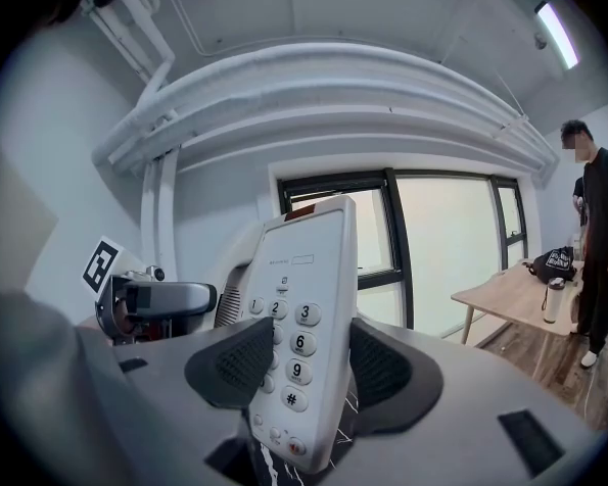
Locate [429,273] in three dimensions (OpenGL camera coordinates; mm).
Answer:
(1108, -264, -1110)

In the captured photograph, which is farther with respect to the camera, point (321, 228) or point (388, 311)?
point (388, 311)

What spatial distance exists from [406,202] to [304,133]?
98.9cm

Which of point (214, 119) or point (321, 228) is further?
point (214, 119)

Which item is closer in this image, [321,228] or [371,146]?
[321,228]

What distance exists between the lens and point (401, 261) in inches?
43.83

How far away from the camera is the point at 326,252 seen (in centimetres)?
10.3

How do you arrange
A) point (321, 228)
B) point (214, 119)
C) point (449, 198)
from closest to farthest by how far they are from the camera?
point (321, 228) < point (214, 119) < point (449, 198)

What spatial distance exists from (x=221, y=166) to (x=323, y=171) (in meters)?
0.731

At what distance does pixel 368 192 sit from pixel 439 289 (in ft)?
3.678

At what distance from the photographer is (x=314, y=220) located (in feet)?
0.381

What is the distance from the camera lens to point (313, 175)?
1.179m

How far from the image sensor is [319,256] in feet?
0.341

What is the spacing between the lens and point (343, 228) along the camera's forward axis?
0.103 meters

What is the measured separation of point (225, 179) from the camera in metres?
0.893

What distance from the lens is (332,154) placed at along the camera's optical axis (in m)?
0.923

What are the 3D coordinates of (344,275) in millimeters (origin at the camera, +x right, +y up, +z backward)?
(26, -20, -93)

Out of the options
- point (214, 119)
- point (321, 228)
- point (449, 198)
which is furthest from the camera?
point (449, 198)

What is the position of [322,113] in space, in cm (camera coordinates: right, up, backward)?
(11.0, 85.1, -84.1)

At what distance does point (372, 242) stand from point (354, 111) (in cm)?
98.4

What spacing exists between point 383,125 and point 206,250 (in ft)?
4.695

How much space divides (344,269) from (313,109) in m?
1.176

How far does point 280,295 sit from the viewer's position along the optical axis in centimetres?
10.7
